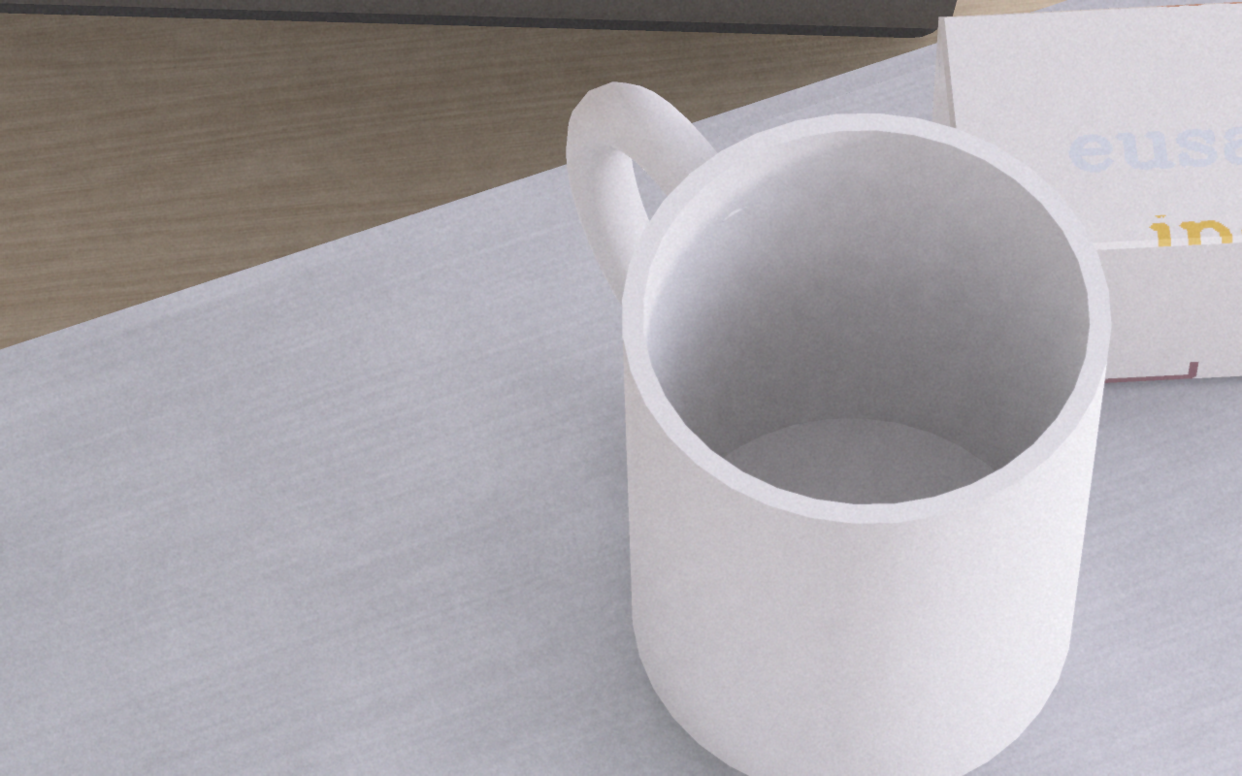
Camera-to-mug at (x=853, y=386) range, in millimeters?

716 mm

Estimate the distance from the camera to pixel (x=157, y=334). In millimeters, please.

739 mm

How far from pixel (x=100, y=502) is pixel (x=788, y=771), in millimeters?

119 mm

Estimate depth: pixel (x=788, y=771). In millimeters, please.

688 mm

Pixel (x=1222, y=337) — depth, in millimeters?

720 mm

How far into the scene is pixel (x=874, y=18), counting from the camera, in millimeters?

1049 mm

